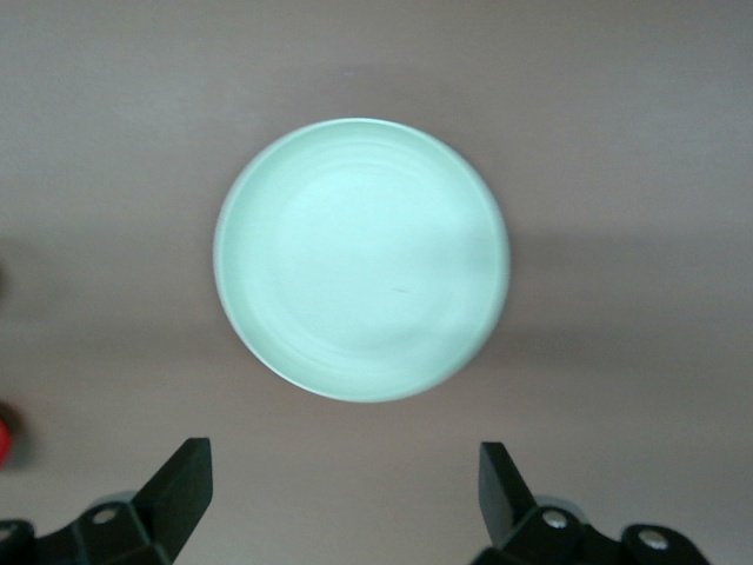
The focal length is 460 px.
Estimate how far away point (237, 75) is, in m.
0.354
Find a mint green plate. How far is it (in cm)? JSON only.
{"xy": [361, 265], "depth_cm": 38.2}
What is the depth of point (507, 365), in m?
0.403
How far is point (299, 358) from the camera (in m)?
0.397
